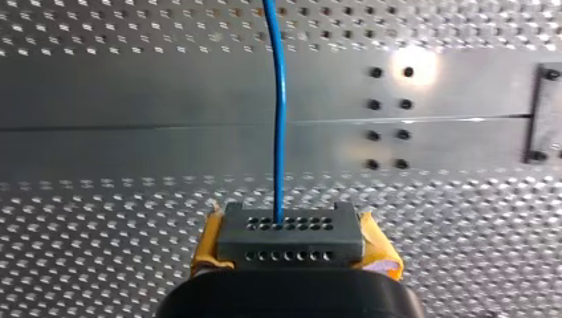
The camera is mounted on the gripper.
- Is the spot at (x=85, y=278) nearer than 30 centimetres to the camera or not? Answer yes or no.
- no
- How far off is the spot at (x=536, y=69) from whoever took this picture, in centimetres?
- 38.6 centimetres
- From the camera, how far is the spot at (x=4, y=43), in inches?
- 13.9 inches
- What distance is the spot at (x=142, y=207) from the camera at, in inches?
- 16.0 inches
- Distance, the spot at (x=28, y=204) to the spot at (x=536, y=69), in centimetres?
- 51.5 centimetres
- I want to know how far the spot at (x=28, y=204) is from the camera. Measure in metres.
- 0.399 metres
